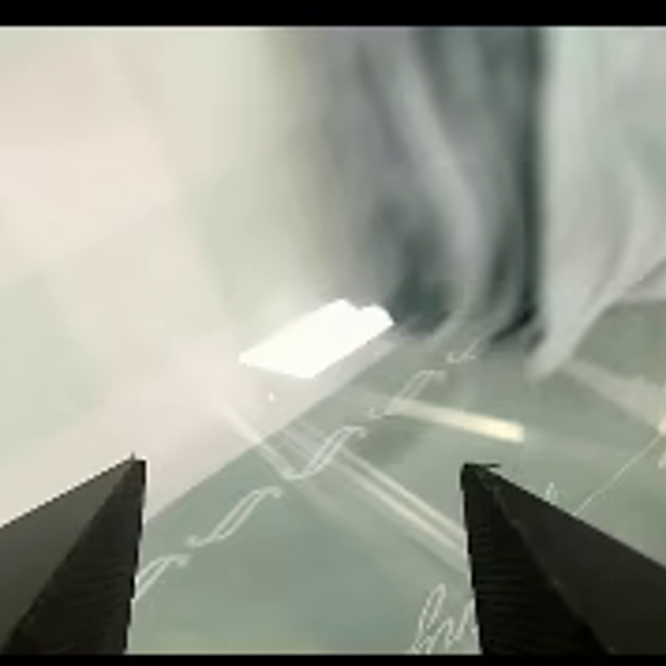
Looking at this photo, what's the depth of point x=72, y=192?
about 19.6 cm

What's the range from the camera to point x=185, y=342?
about 22.8 cm

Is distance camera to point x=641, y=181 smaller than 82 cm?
yes

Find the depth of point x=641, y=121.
about 31.5 cm

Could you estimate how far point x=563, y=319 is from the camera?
about 32.8 cm

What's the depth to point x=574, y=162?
about 30.0 cm

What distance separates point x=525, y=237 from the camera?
about 29.8 cm

